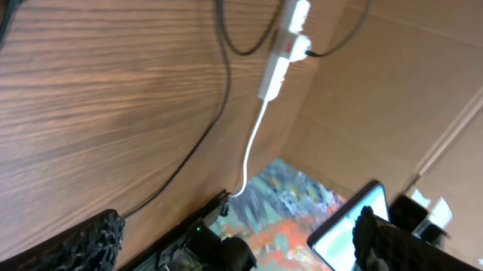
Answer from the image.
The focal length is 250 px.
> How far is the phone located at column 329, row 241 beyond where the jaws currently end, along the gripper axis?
0.068 m
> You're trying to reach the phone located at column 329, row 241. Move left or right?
right
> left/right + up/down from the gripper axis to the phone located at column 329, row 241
right: 0.071 m, then down: 0.090 m
